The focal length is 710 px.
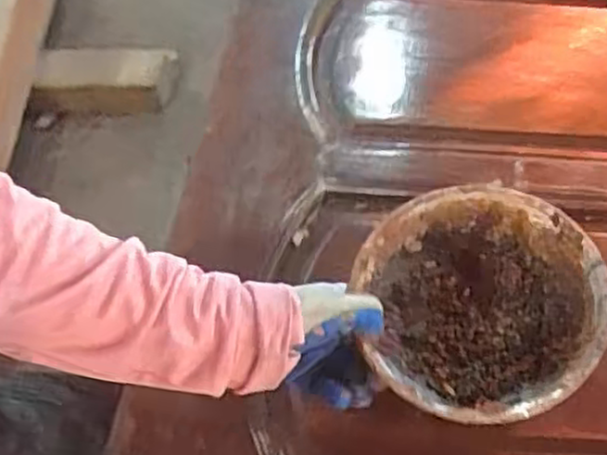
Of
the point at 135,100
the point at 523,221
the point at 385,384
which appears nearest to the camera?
the point at 385,384

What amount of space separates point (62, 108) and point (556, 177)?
1464mm

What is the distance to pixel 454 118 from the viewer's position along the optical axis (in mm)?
786

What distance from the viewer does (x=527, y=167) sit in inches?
28.16

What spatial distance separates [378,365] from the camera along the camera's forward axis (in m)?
0.540

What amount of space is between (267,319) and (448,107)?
39.8 cm

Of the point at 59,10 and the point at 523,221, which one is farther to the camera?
the point at 59,10

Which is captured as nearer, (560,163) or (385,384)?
(385,384)

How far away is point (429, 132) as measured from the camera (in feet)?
2.575

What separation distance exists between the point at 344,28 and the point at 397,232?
36.1cm

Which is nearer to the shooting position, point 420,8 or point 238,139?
point 238,139

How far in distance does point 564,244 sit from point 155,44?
1.687 meters

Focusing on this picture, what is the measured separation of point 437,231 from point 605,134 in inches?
9.99

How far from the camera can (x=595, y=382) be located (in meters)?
0.568

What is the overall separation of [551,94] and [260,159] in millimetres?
327

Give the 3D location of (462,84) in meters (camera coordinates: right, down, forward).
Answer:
(0.179, -0.160, 0.800)

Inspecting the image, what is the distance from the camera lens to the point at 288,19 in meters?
0.908

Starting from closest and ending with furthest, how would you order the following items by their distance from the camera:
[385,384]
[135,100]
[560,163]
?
1. [385,384]
2. [560,163]
3. [135,100]

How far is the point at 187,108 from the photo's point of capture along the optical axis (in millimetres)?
1820

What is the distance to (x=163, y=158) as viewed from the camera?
180.0 centimetres

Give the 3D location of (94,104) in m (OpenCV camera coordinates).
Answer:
(-0.470, -0.283, 1.900)

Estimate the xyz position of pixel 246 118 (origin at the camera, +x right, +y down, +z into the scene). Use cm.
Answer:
(-5.3, -11.2, 79.6)

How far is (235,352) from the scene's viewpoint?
494mm
